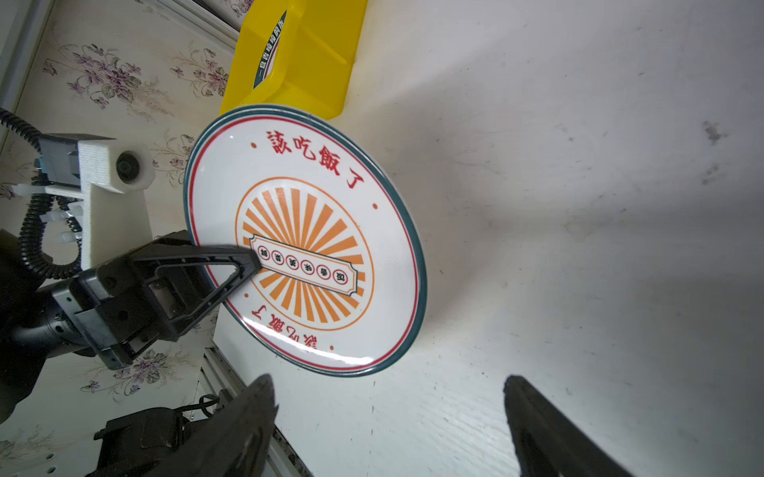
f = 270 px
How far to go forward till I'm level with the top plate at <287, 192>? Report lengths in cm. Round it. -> The top plate at <287, 192>: 10 centimetres.
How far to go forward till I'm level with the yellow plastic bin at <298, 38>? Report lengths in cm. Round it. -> The yellow plastic bin at <298, 38>: 32 centimetres.
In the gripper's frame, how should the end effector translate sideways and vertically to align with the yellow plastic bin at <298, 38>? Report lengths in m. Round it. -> It's 0.10 metres left and 0.14 metres up.
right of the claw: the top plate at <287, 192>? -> No.
